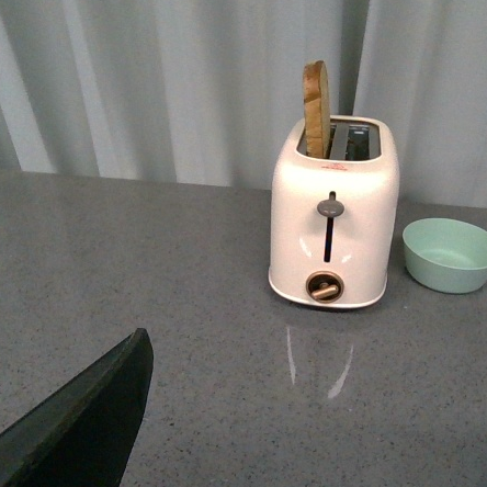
Grasp planning: width of the toaster?
=> 12.1cm
Could you estimate how far the mint-green bowl is from the camera?
=> 57.8cm
